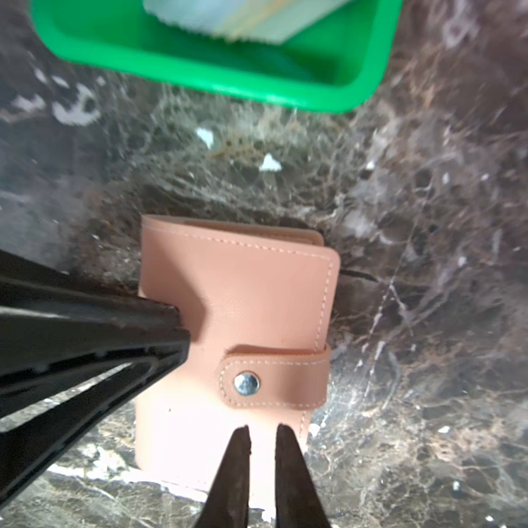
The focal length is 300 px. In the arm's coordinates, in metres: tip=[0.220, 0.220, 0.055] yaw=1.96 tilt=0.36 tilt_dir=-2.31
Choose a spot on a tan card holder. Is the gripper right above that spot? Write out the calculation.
Tan card holder: pixel (247, 281)
Spot straight below the gripper: (264, 407)
Offset right in the image ≈ -0.006 m
Offset up in the image ≈ 0.045 m
Image right, in the arm's axes = (cos(yaw), sin(yaw)) = (cos(1.96), sin(1.96)) = (-0.379, 0.925)
Image up, in the arm's axes = (-sin(yaw), cos(yaw)) = (-0.925, -0.379)
Move = offset right × image right + offset up × image up = -0.006 × (-0.379, 0.925) + 0.045 × (-0.925, -0.379) = (-0.039, -0.023) m
New position = tip + move = (0.220, 0.220) + (-0.039, -0.023) = (0.181, 0.197) m
Distance to move = √((-0.039)² + (-0.023)²) = 0.045 m
Lined up (within 0.02 m)? 0.045 ≥ 0.02, so no
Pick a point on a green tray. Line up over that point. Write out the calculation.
Green tray: pixel (320, 72)
Spot straight below the gripper: (264, 407)
Offset right in the image ≈ 0.019 m
Offset up in the image ≈ 0.117 m
Image right, in the arm's axes = (cos(yaw), sin(yaw)) = (cos(1.96), sin(1.96)) = (-0.379, 0.925)
Image up, in the arm's axes = (-sin(yaw), cos(yaw)) = (-0.925, -0.379)
Move = offset right × image right + offset up × image up = 0.019 × (-0.379, 0.925) + 0.117 × (-0.925, -0.379) = (-0.115, -0.027) m
New position = tip + move = (0.220, 0.220) + (-0.115, -0.027) = (0.105, 0.193) m
Distance to move = √((-0.115)² + (-0.027)²) = 0.118 m
Lined up to begin with (within 0.02 m)? 0.118 ≥ 0.02, so no
